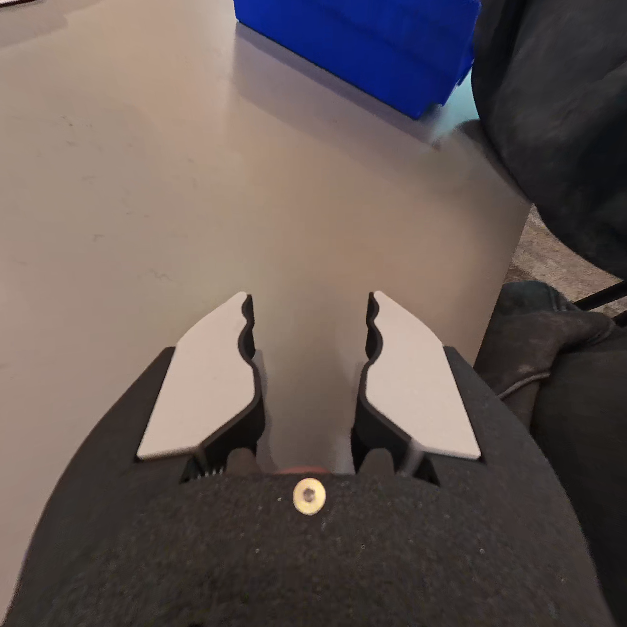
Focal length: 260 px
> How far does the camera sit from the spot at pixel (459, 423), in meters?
0.066 meters
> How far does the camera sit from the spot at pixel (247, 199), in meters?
0.223 meters
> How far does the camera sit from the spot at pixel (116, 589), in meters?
0.039 meters
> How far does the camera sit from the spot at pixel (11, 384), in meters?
0.143 meters
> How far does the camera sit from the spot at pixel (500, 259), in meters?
0.249 meters
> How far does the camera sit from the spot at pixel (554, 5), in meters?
0.222 meters
